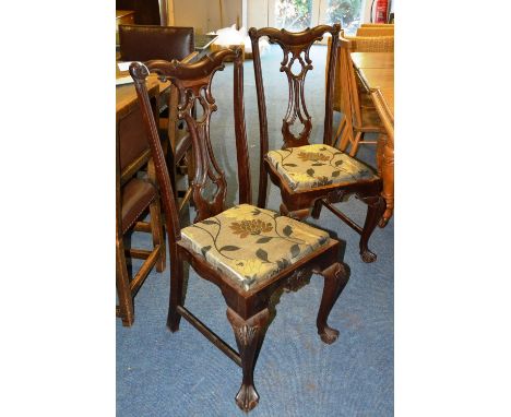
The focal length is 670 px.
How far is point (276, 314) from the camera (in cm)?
268.7
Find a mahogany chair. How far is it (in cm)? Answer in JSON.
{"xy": [235, 229], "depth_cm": 229.9}
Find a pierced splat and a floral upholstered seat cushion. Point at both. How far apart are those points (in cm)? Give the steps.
Pierced splat: pixel (200, 126), depth ≈ 228.2 cm
Floral upholstered seat cushion: pixel (251, 242), depth ≈ 223.3 cm
Gap in the image plane ≈ 43.2 cm
Depth gap = 228.2 - 223.3 = 4.9 cm
Total distance = sqrt(gap in the image plane^2 + depth gap^2) = sqrt(43.2^2 + 4.9^2) = 43.5 cm
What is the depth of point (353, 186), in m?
2.749
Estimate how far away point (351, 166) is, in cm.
279.2
